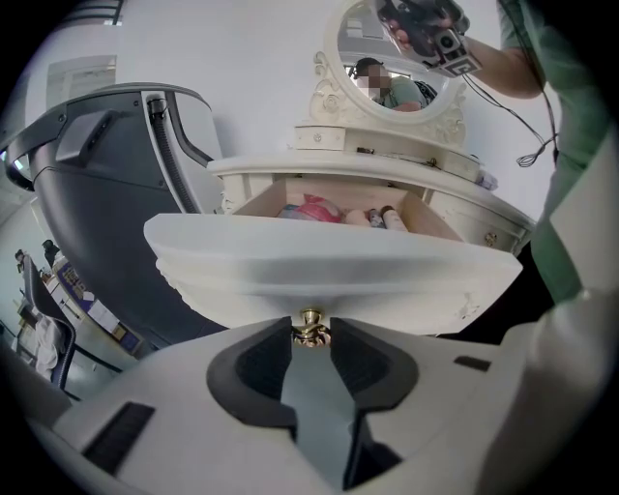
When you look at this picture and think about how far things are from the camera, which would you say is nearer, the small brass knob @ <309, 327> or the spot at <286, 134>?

The small brass knob @ <309, 327>

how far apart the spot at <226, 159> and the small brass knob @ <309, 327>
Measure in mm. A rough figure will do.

About 340 millimeters

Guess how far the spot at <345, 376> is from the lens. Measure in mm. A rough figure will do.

About 77 millimeters

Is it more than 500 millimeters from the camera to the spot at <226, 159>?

No

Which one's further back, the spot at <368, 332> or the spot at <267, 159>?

The spot at <267, 159>

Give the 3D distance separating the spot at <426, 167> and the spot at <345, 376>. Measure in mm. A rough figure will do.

About 630 millimeters

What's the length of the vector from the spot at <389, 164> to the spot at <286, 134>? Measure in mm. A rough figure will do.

About 534 millimeters

